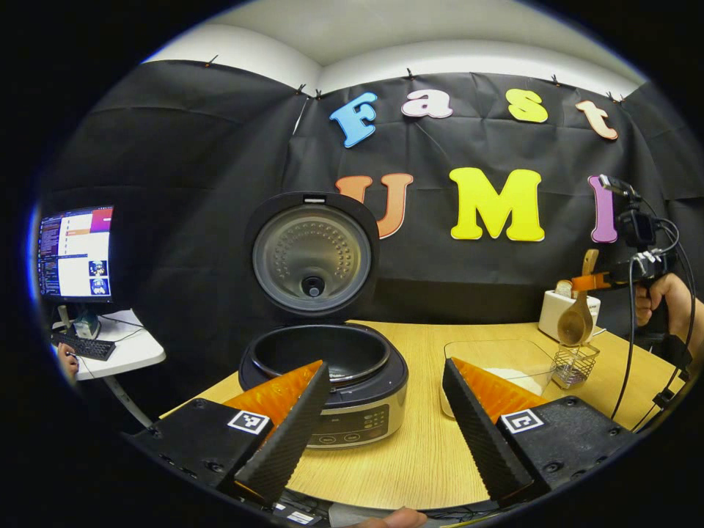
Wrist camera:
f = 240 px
the rice cooker seen at (362, 396) range from camera (millimetres) = 188
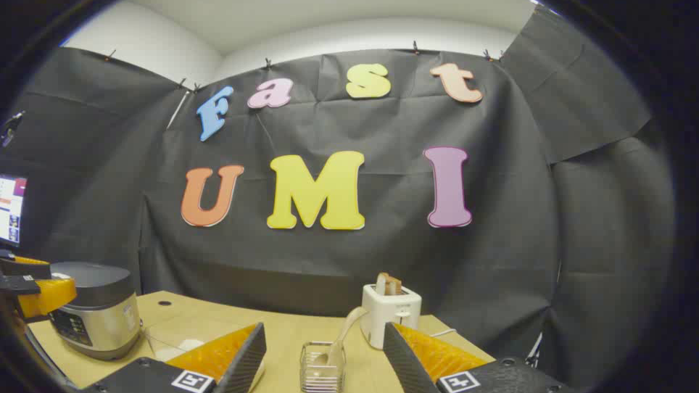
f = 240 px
the white toaster seen at (392, 309) range from camera (millimetres) = 478
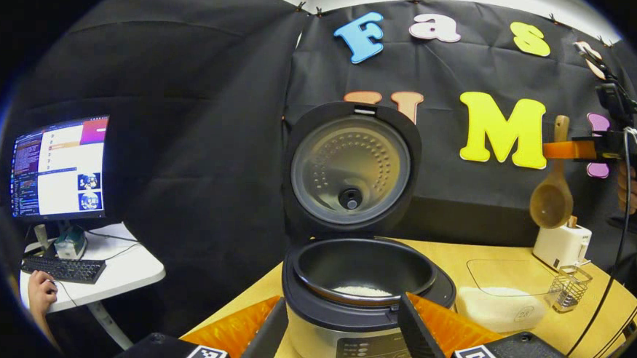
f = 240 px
the rice cooker seen at (350, 324) range from camera (millimetres) = 159
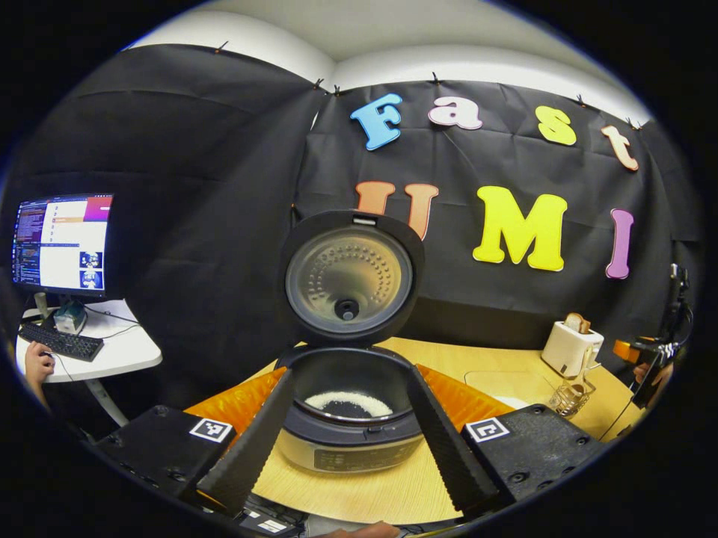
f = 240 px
the rice cooker seen at (349, 430) range from camera (millimetres) = 185
